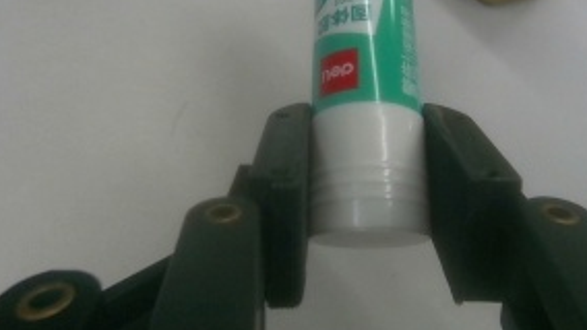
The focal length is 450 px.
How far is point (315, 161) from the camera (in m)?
0.08
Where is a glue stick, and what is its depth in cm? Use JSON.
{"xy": [371, 213], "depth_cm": 7.3}
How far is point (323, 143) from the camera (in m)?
0.08
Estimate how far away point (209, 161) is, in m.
0.15
